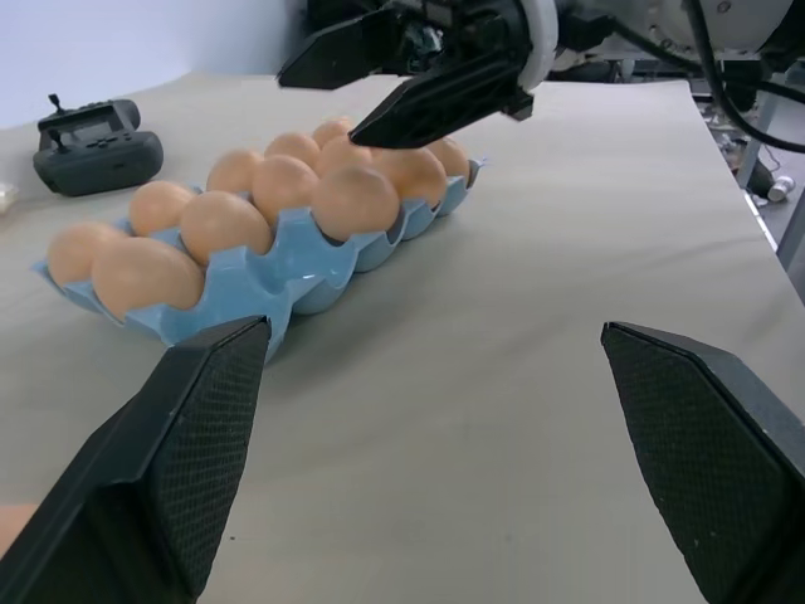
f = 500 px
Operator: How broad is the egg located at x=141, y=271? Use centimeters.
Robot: 3.1
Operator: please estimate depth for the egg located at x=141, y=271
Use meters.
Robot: 0.215
